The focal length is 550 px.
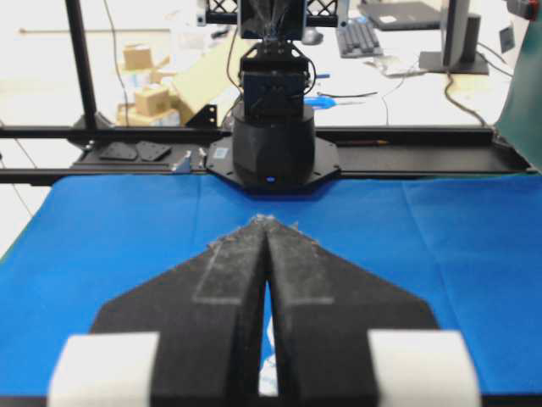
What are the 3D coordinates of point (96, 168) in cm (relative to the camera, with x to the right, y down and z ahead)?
(-26.3, -6.5, 84.9)

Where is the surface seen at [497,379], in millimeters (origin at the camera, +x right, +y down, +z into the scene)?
(209, 153, 499)

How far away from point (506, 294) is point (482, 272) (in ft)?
0.132

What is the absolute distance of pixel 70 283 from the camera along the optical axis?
1.992ft

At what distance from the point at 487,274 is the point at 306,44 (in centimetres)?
111.8

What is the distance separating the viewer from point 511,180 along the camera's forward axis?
79.5cm

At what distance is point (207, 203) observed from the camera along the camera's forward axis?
2.467ft

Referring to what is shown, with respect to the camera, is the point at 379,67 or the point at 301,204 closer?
the point at 301,204

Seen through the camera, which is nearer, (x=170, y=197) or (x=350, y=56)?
(x=170, y=197)

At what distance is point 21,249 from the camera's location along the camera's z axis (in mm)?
659

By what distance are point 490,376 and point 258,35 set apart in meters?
0.479

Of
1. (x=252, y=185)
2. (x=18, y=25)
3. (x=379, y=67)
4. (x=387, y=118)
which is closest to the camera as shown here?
(x=252, y=185)

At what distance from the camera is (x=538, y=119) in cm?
82.4

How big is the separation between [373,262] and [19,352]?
38.9cm

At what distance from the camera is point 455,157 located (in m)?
0.897

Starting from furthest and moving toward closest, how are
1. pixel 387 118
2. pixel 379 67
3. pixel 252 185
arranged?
pixel 379 67
pixel 387 118
pixel 252 185

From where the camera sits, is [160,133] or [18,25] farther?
[18,25]

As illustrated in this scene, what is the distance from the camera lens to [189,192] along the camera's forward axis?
2.552 feet

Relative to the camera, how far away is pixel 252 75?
2.420 ft

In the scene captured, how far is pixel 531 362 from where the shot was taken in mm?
516

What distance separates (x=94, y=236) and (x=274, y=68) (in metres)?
0.321

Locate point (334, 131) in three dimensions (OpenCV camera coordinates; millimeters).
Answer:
(116, -135, 948)

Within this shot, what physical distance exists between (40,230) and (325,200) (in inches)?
14.80
